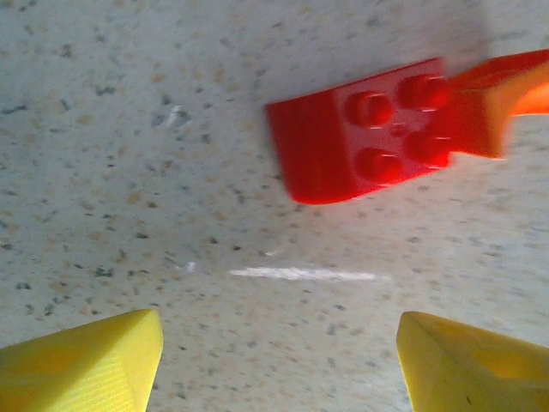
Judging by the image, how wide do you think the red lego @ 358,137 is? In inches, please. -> Approx. 1.2 inches
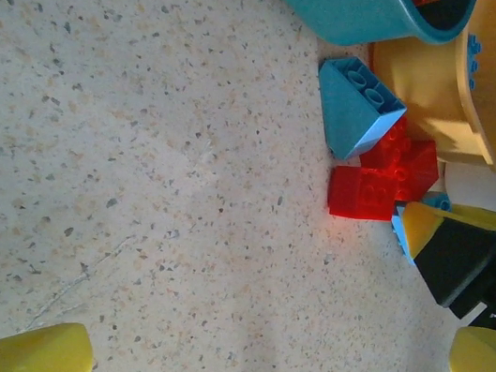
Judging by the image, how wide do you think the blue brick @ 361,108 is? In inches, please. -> Approx. 2.0 inches
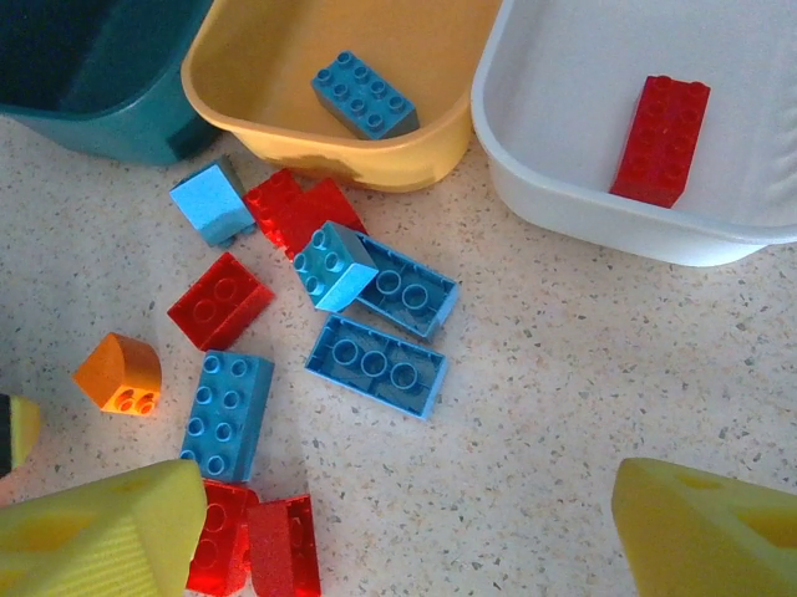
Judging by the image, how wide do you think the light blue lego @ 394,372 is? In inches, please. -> Approx. 1.2 inches
